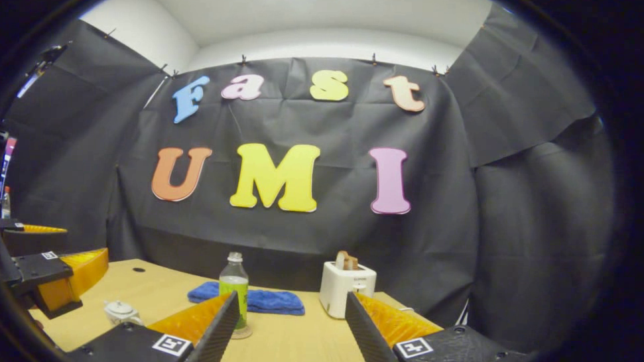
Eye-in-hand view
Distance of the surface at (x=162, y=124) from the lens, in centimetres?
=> about 97.4 centimetres
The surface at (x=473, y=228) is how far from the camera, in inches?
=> about 27.5 inches
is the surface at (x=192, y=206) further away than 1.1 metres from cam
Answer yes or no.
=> no
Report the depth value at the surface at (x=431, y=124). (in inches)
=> about 35.8 inches
